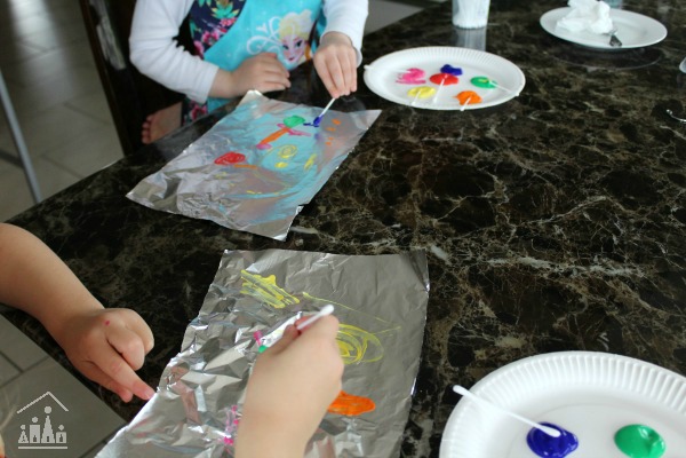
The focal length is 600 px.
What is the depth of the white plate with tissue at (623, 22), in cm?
116.3
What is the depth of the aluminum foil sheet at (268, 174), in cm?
82.1
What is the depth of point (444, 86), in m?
1.038
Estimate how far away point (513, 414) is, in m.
0.485
